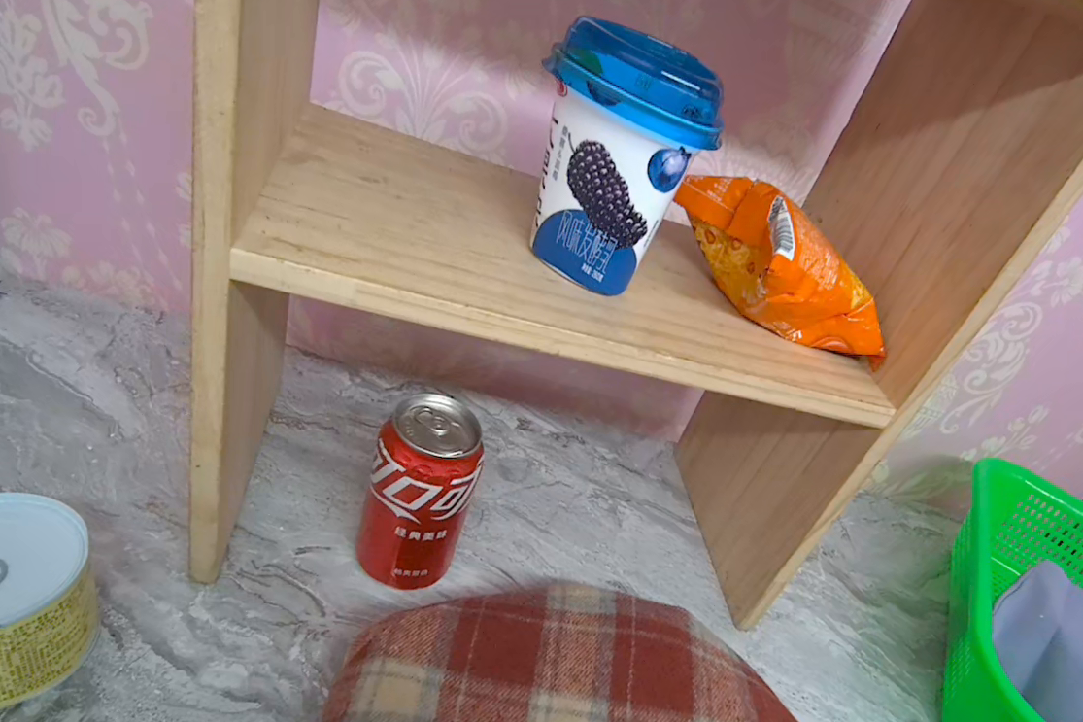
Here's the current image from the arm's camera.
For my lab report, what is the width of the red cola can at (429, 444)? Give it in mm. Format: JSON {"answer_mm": 60}
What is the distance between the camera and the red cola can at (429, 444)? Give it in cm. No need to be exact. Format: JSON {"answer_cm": 39}
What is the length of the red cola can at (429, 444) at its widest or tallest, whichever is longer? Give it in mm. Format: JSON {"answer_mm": 122}
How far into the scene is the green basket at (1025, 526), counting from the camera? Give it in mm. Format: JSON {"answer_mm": 713}
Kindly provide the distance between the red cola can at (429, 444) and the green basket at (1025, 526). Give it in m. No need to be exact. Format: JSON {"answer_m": 0.66}
